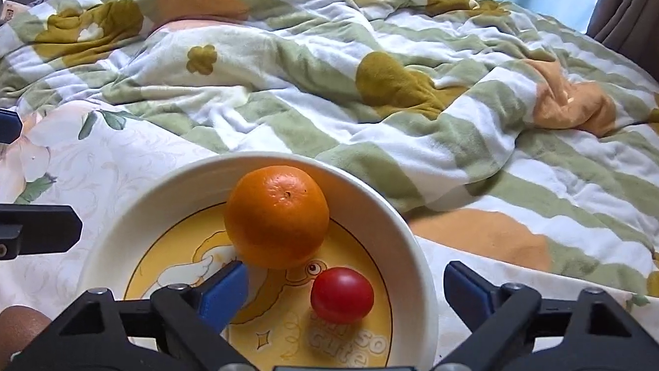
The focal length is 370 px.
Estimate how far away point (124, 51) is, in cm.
73.3
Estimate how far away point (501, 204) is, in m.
0.468
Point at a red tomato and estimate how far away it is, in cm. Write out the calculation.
Pixel: (342, 295)
Opposite edges: (310, 295), (373, 295)
Size in pixels = 373 - 310 = 63 px
True size ≈ 3.2 cm
Depth = focal length · true size / size in pixels = 370 · 3.2 / 63 = 18.8 cm
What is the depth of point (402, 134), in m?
0.483
